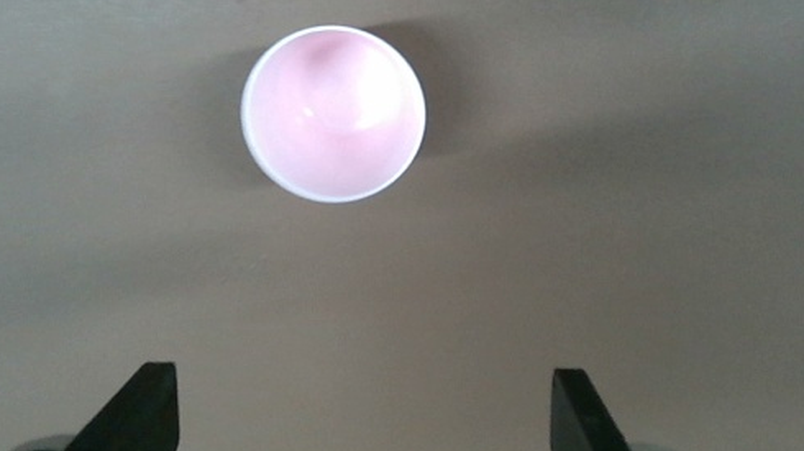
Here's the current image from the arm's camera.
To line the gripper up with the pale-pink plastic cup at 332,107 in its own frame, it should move 3.1 cm left and 7.6 cm up.
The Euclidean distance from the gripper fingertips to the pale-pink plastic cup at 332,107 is 21.3 cm.
